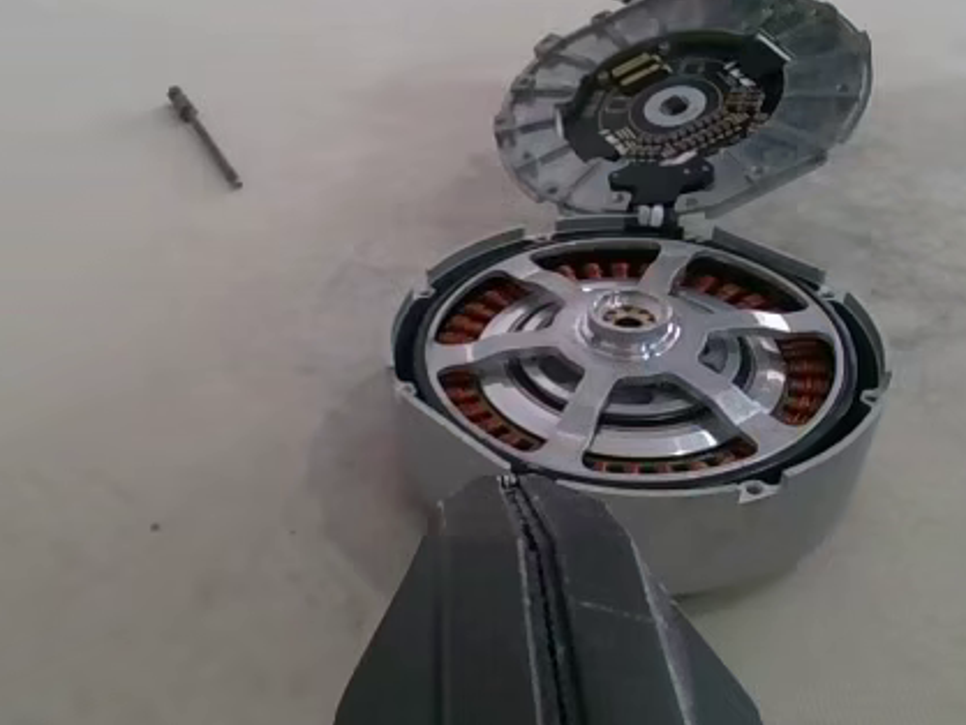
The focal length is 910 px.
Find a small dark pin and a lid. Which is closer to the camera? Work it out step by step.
Small dark pin: pixel (183, 107), depth ≈ 33.7 cm
Lid: pixel (692, 100), depth ≈ 22.6 cm
Comparison: 22.6 < 33.7
Closer to the camera: lid
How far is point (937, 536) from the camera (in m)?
0.17
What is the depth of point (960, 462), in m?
0.19
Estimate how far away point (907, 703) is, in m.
0.14
